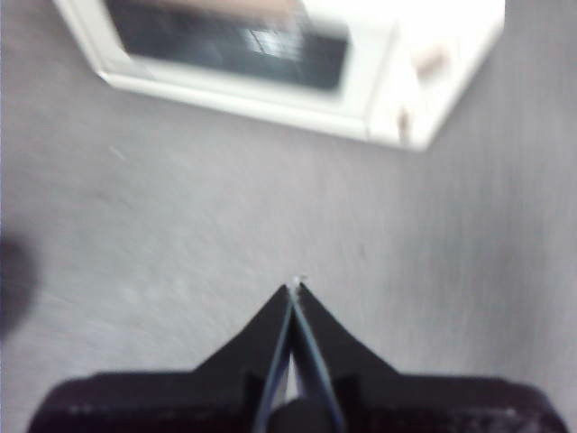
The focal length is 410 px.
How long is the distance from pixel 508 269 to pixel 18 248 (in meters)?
0.486

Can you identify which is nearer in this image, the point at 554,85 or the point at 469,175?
the point at 469,175

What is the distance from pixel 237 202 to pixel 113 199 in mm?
128

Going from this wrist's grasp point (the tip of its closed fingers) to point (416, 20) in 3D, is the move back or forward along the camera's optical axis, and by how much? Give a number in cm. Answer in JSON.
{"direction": "forward", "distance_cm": 15.9}

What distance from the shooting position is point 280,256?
1.337ft

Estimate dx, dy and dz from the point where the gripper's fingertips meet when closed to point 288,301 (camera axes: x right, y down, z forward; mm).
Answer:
(-2, -2, -21)

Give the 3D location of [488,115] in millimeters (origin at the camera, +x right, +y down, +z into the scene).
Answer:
(231, -120, 491)

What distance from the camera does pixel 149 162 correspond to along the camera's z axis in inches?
17.45

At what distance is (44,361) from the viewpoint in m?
0.359

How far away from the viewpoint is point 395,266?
409 millimetres

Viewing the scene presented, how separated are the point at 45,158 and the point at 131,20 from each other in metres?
0.183

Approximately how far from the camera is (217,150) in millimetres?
454

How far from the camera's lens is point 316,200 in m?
0.435

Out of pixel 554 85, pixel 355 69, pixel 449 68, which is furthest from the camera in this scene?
pixel 554 85

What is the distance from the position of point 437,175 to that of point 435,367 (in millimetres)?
203

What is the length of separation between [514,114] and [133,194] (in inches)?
17.70

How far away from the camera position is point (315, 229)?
16.59 inches

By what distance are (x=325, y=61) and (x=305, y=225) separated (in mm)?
161

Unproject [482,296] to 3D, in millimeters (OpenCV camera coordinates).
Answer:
(183, 80, 400)

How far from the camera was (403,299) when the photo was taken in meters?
0.395

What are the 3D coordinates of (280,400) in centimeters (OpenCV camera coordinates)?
(-0.4, 4.7, 10.4)

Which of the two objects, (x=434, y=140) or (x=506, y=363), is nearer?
(x=506, y=363)

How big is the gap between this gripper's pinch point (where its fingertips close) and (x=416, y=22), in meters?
0.246

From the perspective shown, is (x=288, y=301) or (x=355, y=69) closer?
(x=288, y=301)

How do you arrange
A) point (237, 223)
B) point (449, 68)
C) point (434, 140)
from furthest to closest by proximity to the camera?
point (434, 140) > point (237, 223) > point (449, 68)

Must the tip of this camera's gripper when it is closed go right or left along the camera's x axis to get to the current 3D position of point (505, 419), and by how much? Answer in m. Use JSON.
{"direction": "right", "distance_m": 0.028}

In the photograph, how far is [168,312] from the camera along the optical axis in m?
0.381
